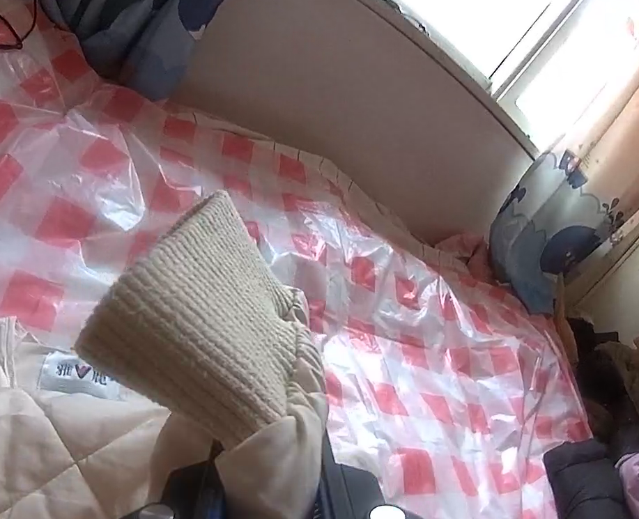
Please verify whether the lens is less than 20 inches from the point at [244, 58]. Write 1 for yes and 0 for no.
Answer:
0
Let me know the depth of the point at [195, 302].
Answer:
3.4 inches
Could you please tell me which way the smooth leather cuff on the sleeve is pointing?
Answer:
The cuff is actually ribbed knit fabric rather than smooth leather, and it points up and to the left.
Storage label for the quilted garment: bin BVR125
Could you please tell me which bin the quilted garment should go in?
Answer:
Bin BVR125, please.
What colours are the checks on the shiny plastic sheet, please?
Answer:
The checks are pinkish red and white.
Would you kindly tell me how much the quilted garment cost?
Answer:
Sorry, I can't tell its price from the photo.
